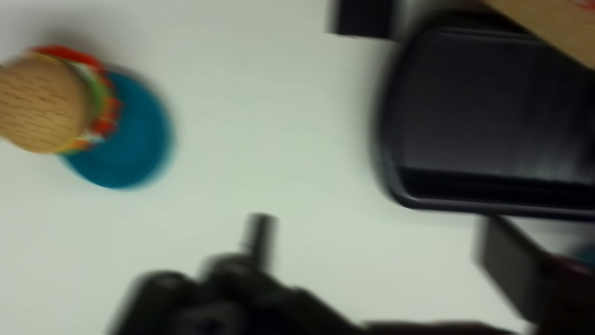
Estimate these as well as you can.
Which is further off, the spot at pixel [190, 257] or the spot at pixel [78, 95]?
The spot at pixel [190, 257].
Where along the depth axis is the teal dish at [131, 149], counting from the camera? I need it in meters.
0.35m.
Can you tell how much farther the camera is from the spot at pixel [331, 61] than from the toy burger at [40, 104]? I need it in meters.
0.06m.
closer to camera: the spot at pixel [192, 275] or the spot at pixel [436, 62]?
The spot at pixel [436, 62].
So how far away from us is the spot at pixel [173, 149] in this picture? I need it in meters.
0.35m.
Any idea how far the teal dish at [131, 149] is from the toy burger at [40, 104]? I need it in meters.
0.09m.
